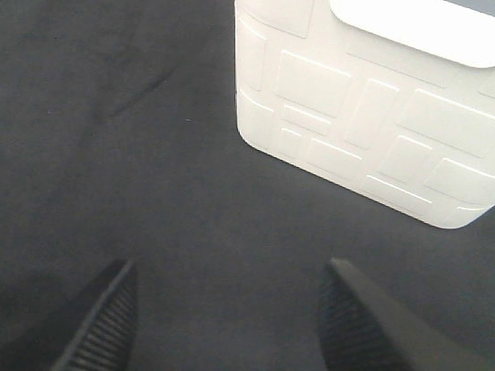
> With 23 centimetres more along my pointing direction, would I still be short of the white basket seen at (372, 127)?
no
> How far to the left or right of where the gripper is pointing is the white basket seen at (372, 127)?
9.8 centimetres to the right
